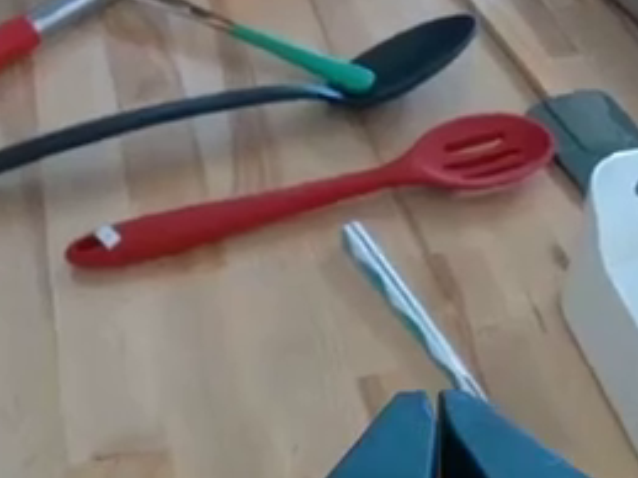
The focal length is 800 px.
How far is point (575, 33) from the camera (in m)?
0.554
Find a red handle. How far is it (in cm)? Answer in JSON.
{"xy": [8, 43], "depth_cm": 48.2}
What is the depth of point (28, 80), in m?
0.484
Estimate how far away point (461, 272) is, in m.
0.418
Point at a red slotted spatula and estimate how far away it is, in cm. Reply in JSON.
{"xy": [484, 151], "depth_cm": 45.9}
